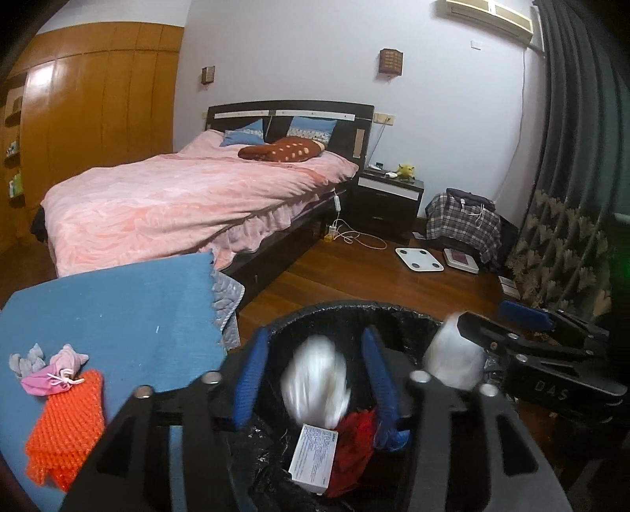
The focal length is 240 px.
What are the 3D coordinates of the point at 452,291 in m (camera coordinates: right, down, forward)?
(0.830, 0.137, 1.285)

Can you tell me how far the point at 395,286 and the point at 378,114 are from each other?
143.1 centimetres

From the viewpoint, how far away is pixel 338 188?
1608 mm

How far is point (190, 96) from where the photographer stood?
224.4cm

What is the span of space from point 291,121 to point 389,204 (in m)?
1.14

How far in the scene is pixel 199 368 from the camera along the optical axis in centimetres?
24.0

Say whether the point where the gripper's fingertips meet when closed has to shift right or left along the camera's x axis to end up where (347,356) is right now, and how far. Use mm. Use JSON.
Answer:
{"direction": "right", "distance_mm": 49}

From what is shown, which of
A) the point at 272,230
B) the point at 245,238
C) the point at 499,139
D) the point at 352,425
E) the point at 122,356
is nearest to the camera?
the point at 122,356

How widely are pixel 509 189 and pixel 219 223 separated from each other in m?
2.08

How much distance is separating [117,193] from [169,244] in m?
0.43

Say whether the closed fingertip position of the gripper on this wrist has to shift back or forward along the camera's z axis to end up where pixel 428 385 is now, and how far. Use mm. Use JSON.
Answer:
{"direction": "back", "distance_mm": 59}

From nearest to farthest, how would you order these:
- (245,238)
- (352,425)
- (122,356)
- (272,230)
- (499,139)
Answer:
(122,356) → (352,425) → (245,238) → (272,230) → (499,139)

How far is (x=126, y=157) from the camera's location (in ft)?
6.99

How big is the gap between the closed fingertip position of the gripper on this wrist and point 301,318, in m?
0.18

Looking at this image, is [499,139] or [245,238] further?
[499,139]

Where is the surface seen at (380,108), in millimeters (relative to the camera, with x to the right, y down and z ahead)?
(539, -1323, 1627)

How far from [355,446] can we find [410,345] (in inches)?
7.03

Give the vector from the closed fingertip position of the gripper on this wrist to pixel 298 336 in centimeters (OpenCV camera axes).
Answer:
(-2.1, 5.5, 17.7)

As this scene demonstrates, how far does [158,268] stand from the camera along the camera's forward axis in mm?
382

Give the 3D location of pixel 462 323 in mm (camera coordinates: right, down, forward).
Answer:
(104, 39, 144)

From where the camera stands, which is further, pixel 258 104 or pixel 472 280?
pixel 258 104

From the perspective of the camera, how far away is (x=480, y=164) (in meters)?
1.48

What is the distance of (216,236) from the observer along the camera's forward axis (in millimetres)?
768

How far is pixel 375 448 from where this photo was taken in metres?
0.28

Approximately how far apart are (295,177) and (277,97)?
4.771ft

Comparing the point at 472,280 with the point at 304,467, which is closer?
the point at 304,467

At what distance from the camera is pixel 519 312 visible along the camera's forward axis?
15.6 centimetres
